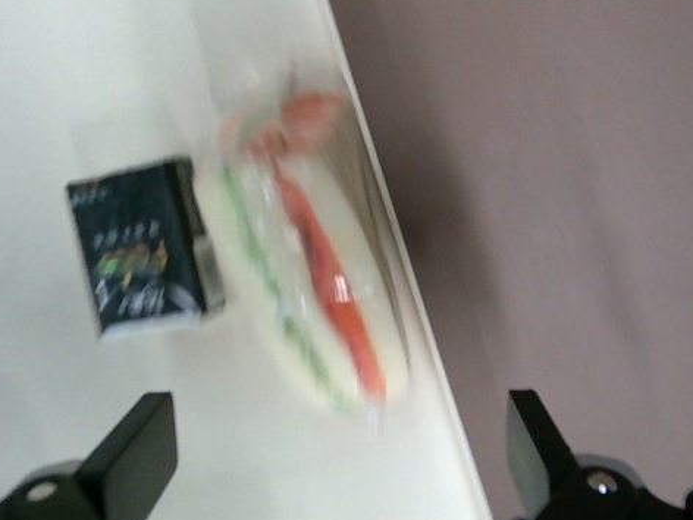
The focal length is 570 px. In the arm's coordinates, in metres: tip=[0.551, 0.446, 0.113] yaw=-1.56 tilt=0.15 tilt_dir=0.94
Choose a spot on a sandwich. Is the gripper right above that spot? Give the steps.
Sandwich: at (311, 291)
Spot straight below the gripper: (377, 334)
Offset right in the picture: about -0.021 m
Offset up in the picture: about 0.020 m
Picture right, in the arm's axes = (cos(yaw), sin(yaw)) = (cos(-1.56), sin(-1.56)) = (0.011, -1.000)
Picture up, in the arm's axes = (-sin(yaw), cos(yaw)) = (1.000, 0.011)
Move = offset right * picture right + offset up * picture up = -0.021 * (0.011, -1.000) + 0.020 * (1.000, 0.011) = (0.020, 0.021) m
New position = tip + move = (0.551, 0.446) + (0.020, 0.021) = (0.571, 0.467) m
Distance to move = sqrt(0.020^2 + 0.021^2) = 0.029 m
Lined up (within 0.02 m)? 0.029 >= 0.02, so no
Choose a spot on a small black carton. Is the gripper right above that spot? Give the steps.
Small black carton: at (141, 247)
Spot straight below the gripper: (377, 334)
Offset right in the picture: about -0.108 m
Offset up in the picture: about 0.032 m
Picture right, in the arm's axes = (cos(yaw), sin(yaw)) = (cos(-1.56), sin(-1.56)) = (0.011, -1.000)
Picture up, in the arm's axes = (-sin(yaw), cos(yaw)) = (1.000, 0.011)
Move = offset right * picture right + offset up * picture up = -0.108 * (0.011, -1.000) + 0.032 * (1.000, 0.011) = (0.031, 0.108) m
New position = tip + move = (0.551, 0.446) + (0.031, 0.108) = (0.582, 0.554) m
Distance to move = sqrt(0.031^2 + 0.108^2) = 0.112 m
Lined up (within 0.02 m)? 0.112 >= 0.02, so no
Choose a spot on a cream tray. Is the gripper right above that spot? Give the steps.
Cream tray: at (53, 69)
Spot straight below the gripper: (377, 334)
Offset right in the picture: about -0.169 m
Offset up in the picture: about 0.120 m
Picture right, in the arm's axes = (cos(yaw), sin(yaw)) = (cos(-1.56), sin(-1.56)) = (0.011, -1.000)
Picture up, in the arm's axes = (-sin(yaw), cos(yaw)) = (1.000, 0.011)
Move = offset right * picture right + offset up * picture up = -0.169 * (0.011, -1.000) + 0.120 * (1.000, 0.011) = (0.118, 0.170) m
New position = tip + move = (0.551, 0.446) + (0.118, 0.170) = (0.669, 0.616) m
Distance to move = sqrt(0.118^2 + 0.170^2) = 0.207 m
Lined up (within 0.02 m)? 0.207 >= 0.02, so no
